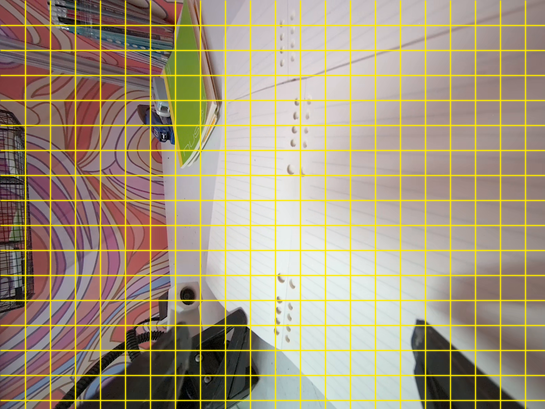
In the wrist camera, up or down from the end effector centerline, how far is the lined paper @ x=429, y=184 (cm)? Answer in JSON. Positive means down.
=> {"down_cm": -4.6}
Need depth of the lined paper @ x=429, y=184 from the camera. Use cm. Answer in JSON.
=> {"estimate_cm": 11.1}
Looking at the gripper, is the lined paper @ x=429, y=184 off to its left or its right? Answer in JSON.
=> {"estimate": "right"}
